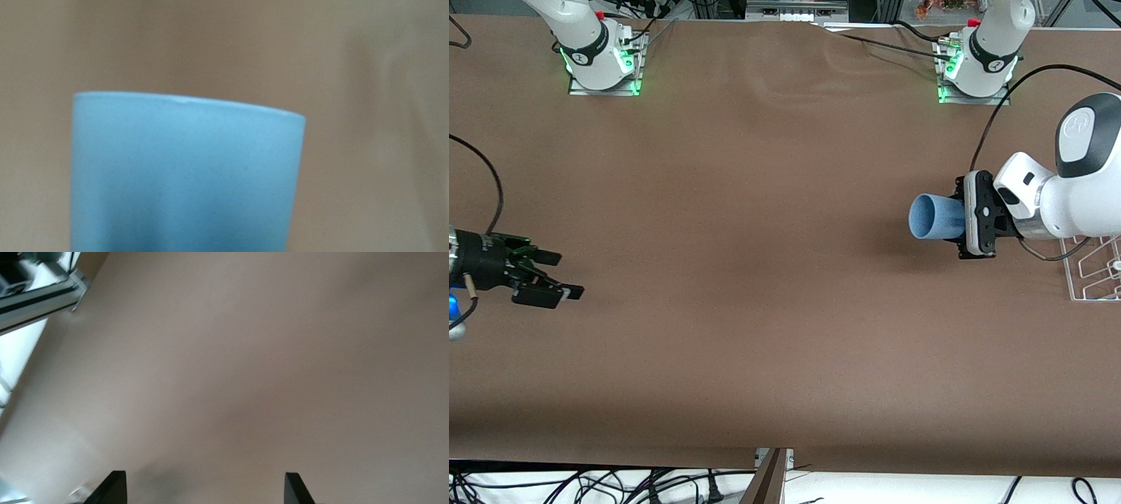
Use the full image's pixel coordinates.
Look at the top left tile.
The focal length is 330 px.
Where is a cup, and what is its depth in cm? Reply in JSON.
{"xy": [182, 225], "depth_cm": 8.5}
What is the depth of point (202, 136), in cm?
8.2
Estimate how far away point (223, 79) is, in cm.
50.1
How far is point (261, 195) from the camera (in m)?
0.092
